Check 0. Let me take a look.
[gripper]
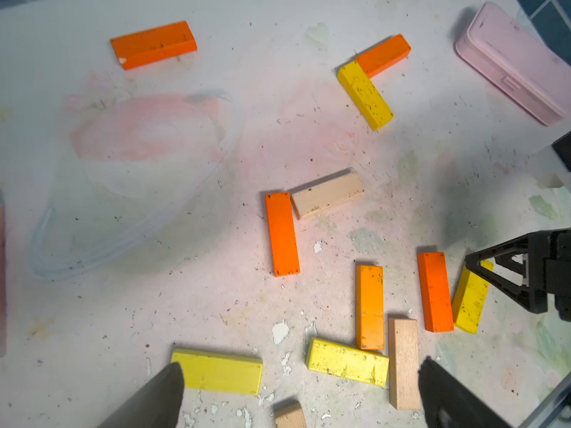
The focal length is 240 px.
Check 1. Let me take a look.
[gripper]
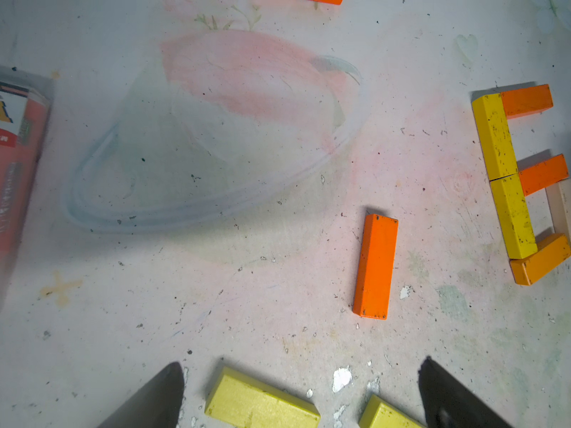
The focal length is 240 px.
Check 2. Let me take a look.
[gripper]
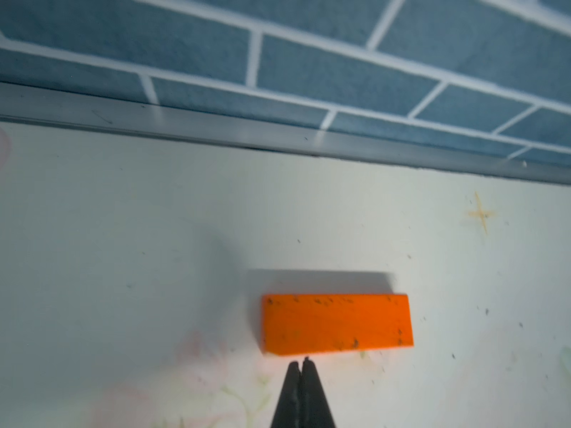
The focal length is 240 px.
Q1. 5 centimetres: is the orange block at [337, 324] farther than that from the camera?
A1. Yes

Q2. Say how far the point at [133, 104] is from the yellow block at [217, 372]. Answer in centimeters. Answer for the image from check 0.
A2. Roughly 29.3 centimetres

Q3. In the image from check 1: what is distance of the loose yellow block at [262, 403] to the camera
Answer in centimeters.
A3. Roughly 18.3 centimetres

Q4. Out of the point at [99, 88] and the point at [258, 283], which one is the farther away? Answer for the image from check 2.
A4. The point at [99, 88]

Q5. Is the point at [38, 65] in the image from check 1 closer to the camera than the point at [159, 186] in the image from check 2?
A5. No

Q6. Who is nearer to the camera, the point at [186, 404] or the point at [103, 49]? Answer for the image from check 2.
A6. The point at [186, 404]

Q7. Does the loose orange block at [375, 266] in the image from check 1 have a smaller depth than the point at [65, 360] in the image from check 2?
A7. No

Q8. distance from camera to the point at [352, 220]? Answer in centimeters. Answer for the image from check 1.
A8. Roughly 22.7 centimetres

